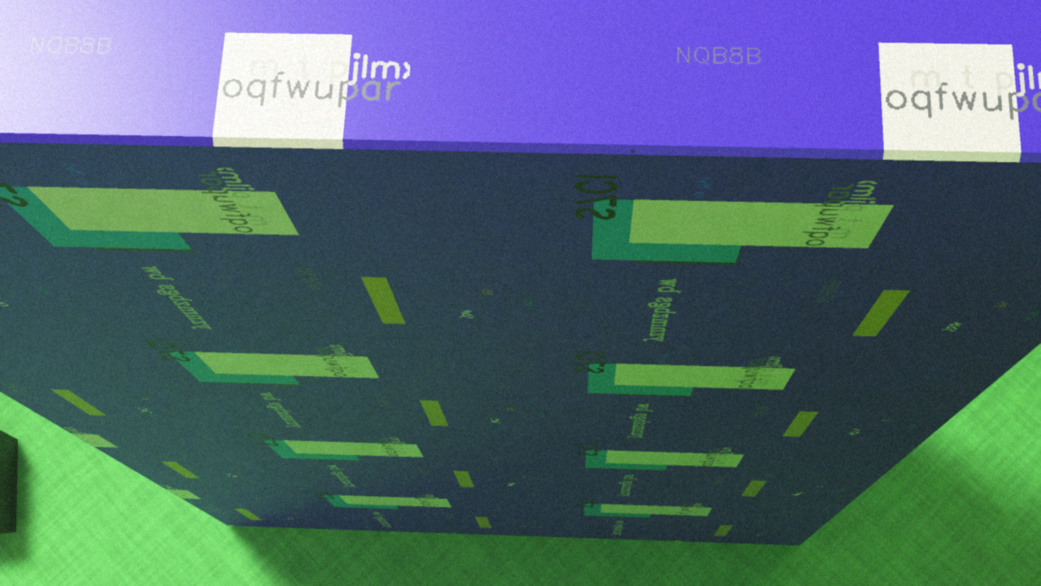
**Question:** i need the depth for the spot at (x=564, y=221)
A rough figure will do.
**Answer:** ~0.16m

**Question:** What is the depth value of the spot at (x=379, y=60)? A rough figure will do.
**Answer:** ~0.15m

**Question:** Which of these two is further from the camera: the spot at (x=429, y=240), the spot at (x=668, y=512)?
**Answer:** the spot at (x=668, y=512)

**Question:** please estimate depth for the spot at (x=723, y=278)
A rough figure will do.
**Answer:** ~0.18m

